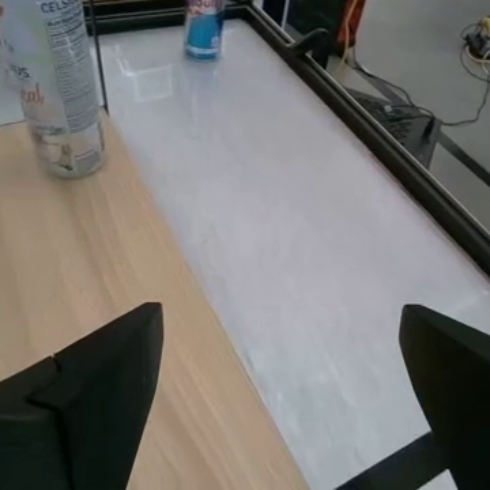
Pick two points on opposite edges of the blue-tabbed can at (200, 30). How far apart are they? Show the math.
Actual size ≈ 4.9 cm
Endpoints: (185, 30), (222, 30)
Apparent size = 222 - 185 = 37 px
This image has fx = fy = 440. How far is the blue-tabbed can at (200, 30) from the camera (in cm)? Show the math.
Distance = focal length · actual size / apparent size = 440 · 4.9 / 37 = 58.3 cm
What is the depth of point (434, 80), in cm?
247.7
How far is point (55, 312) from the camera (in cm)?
29.8
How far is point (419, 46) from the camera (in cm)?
274.0
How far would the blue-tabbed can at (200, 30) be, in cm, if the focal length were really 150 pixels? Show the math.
Distance = focal length · actual size / apparent size = 150 · 4.9 / 37 = 19.9 cm
